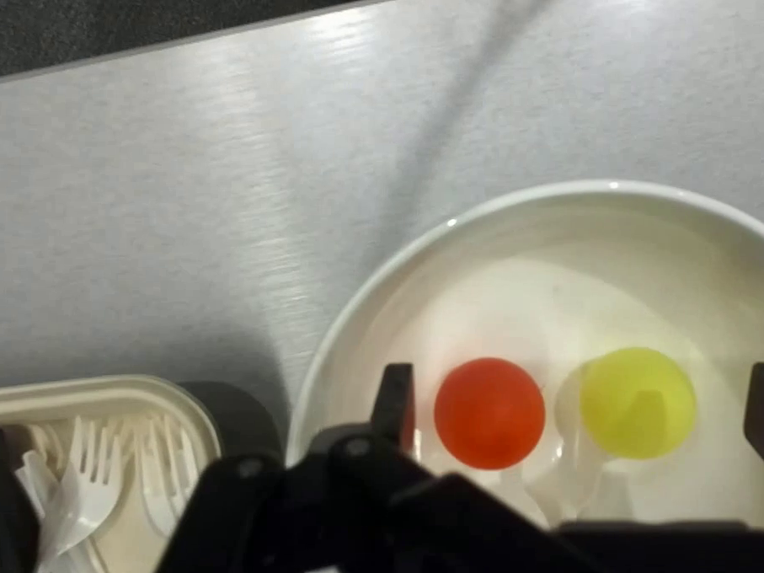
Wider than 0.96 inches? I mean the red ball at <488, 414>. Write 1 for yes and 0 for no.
1

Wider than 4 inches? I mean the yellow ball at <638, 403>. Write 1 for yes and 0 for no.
0

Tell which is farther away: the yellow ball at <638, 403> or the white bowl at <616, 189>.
Seen from the camera, of the yellow ball at <638, 403> and the white bowl at <616, 189> the further one is the yellow ball.

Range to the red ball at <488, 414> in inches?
The red ball at <488, 414> sits 8 inches from the camera.

